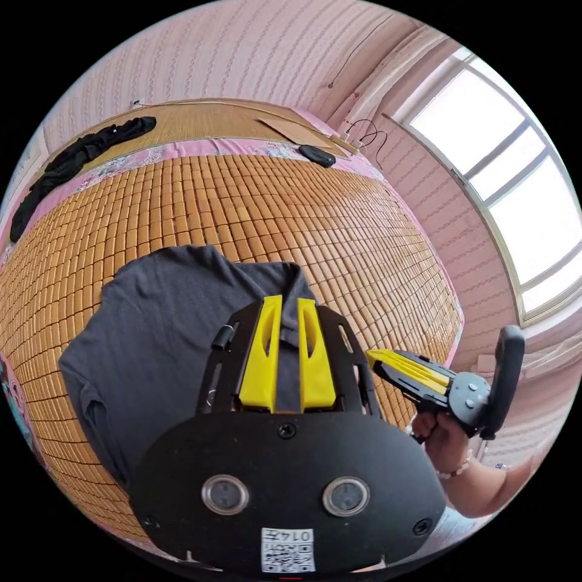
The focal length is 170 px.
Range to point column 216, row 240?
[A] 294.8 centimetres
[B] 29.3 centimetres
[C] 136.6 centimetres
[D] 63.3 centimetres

B

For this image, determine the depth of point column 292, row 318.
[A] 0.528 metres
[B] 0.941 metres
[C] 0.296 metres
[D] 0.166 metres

C

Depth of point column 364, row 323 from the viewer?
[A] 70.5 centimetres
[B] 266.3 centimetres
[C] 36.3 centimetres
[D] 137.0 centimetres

C

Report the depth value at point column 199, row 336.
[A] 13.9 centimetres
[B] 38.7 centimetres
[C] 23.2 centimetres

C

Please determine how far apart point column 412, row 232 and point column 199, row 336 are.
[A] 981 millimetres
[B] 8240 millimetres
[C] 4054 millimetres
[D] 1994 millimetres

A

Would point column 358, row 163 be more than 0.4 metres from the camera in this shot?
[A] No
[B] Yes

B

